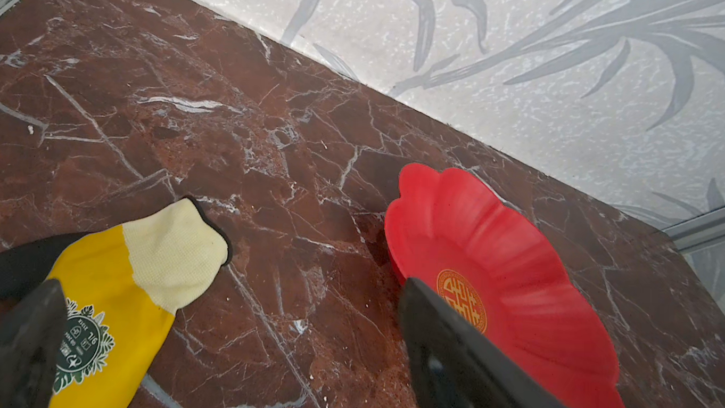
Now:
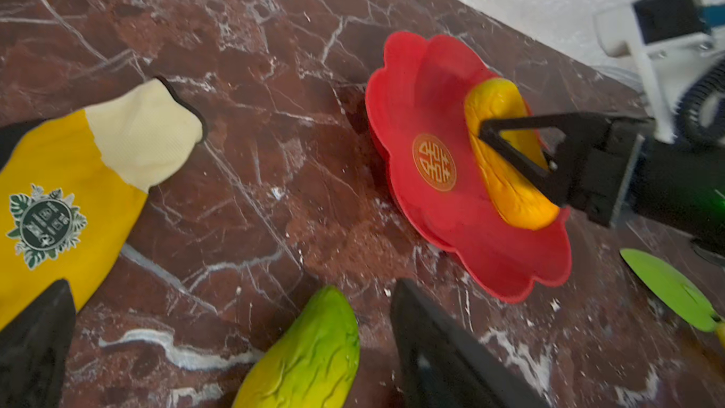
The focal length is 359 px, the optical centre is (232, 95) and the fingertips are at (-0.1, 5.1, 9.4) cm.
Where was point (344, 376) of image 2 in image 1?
out of view
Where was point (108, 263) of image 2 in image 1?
[130, 394]
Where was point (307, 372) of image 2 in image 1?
out of view
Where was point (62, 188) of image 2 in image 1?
[93, 305]
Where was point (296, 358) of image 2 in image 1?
out of view
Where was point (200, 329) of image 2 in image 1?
out of view
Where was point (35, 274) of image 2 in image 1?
[59, 399]
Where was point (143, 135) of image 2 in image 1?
[173, 253]
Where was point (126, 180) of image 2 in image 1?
[155, 300]
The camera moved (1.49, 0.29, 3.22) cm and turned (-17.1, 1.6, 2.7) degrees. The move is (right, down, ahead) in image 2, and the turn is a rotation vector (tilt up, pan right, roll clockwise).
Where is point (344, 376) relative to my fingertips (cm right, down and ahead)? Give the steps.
Same point in image 1: out of view, so can't triangulate
Estimated depth ≈ 22.9 cm
Right of the camera ≈ 7.2 cm
Down from the camera ≈ 16.8 cm
Offset = (right, down, depth) - fingertips = (7.2, 16.8, 22.9) - (-0.1, 5.1, 9.4) = (7.3, 11.7, 13.5) cm
Between the fingers? no
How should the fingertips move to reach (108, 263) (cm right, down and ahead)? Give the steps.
Same point in image 1: (130, 394)
Lens distortion: small, but non-square pixels can throw off triangulation
Estimated depth ≈ 22.5 cm
Right of the camera ≈ -7.7 cm
Down from the camera ≈ 9.9 cm
Offset = (right, down, depth) - fingertips = (-7.7, 9.9, 22.5) - (-0.1, 5.1, 9.4) = (-7.6, 4.8, 13.1) cm
Between the fingers? no
